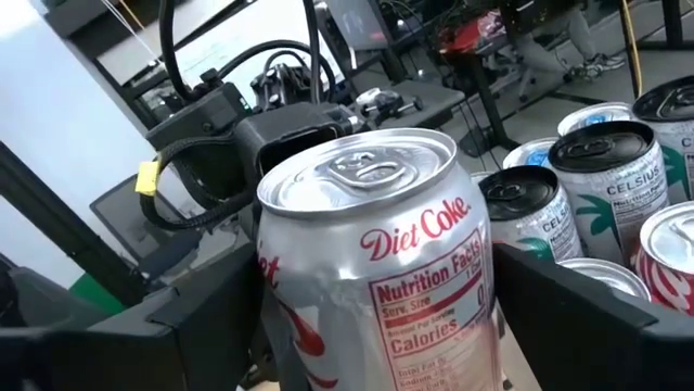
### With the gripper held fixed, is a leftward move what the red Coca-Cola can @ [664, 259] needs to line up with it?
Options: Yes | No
Yes

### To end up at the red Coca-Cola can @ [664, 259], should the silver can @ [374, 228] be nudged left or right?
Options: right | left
right

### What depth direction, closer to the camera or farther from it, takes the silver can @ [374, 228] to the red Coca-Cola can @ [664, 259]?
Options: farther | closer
farther

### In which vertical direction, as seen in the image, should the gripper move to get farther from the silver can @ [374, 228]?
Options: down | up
down

